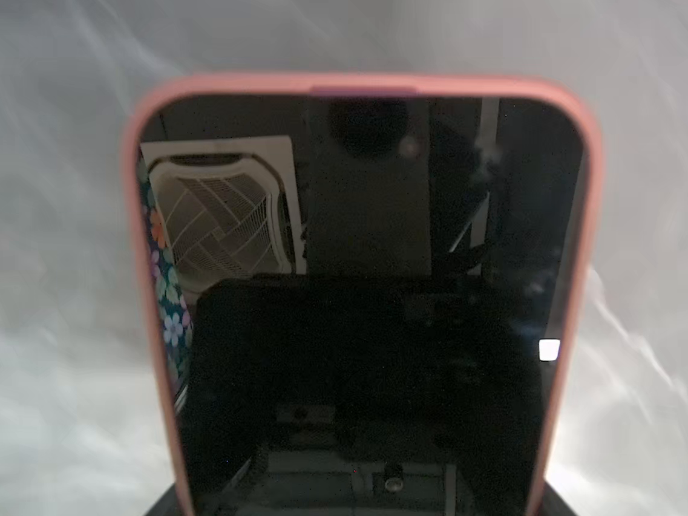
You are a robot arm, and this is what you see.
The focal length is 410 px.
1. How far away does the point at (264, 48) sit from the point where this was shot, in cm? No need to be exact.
~11 centimeters
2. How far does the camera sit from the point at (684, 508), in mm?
~133 millimeters
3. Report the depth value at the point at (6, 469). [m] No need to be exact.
~0.13 meters
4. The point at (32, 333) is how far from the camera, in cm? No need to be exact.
~12 centimeters
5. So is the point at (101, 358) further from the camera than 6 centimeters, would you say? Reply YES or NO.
YES
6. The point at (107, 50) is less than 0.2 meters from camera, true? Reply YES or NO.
YES
